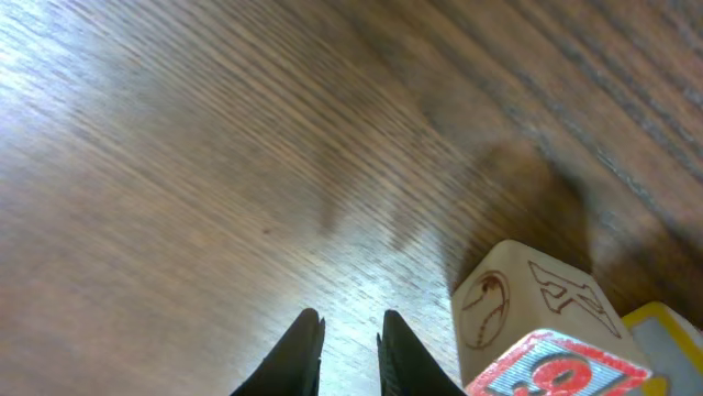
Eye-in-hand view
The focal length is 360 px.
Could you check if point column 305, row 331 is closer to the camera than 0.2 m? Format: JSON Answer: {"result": true}
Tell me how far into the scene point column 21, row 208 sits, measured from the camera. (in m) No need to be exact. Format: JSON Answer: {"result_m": 0.12}
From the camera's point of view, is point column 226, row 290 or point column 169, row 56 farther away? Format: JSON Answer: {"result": "point column 226, row 290"}
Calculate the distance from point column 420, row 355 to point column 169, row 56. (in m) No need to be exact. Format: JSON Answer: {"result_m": 0.09}
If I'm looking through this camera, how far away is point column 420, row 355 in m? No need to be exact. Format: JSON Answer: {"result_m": 0.07}
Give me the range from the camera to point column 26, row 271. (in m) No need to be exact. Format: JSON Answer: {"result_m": 0.13}
